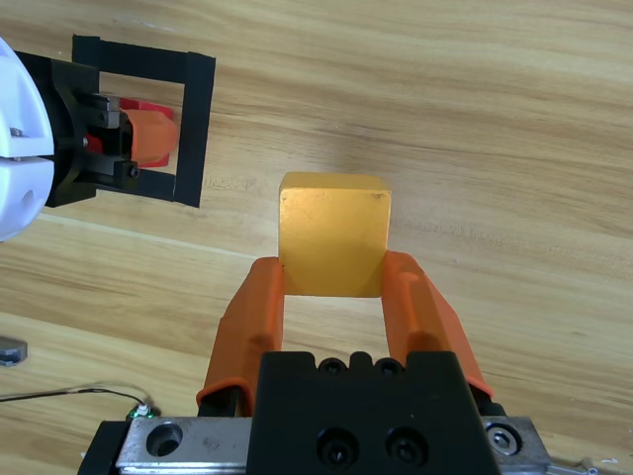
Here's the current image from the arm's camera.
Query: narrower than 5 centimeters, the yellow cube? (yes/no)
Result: Yes.
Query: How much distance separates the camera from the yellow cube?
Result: Close to 14.0 centimeters.
